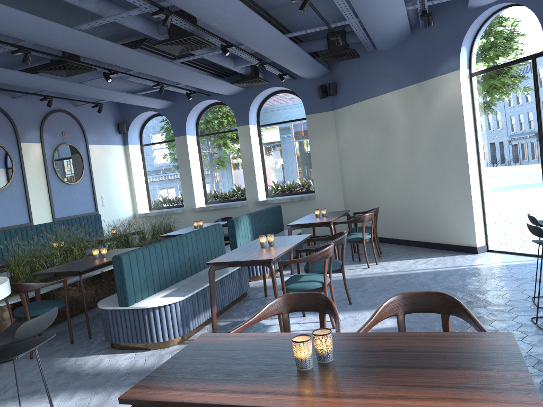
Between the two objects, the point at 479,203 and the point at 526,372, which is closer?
the point at 526,372

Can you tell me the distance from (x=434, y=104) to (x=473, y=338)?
5943 millimetres

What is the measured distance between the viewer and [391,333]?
2095 mm

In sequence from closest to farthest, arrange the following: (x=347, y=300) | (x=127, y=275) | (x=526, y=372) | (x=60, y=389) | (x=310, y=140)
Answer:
(x=526, y=372) → (x=60, y=389) → (x=127, y=275) → (x=347, y=300) → (x=310, y=140)

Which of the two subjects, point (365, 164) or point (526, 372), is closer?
point (526, 372)

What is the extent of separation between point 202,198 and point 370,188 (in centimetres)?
429

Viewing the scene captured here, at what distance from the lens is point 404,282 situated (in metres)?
5.80

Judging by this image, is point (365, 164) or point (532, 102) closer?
point (532, 102)

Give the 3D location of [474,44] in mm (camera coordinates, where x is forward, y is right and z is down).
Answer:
(6685, 2891, -2258)

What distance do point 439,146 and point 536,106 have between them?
60.7 inches

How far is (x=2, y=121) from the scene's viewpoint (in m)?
8.32

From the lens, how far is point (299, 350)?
1.81 meters

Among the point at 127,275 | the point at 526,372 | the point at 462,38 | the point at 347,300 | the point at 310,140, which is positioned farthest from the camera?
the point at 310,140

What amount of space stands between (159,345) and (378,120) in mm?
5738

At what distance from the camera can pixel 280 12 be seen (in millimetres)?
6990

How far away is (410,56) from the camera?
756 cm

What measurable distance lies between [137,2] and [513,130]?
4992 millimetres

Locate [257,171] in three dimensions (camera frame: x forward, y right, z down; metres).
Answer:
(10.56, -0.32, -0.72)

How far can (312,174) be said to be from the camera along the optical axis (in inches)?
414

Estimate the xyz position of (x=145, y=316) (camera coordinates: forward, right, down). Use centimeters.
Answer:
(444, -119, 107)

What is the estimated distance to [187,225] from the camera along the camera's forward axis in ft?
36.5

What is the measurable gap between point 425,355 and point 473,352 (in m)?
0.18

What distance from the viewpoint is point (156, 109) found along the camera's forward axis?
11.1 meters
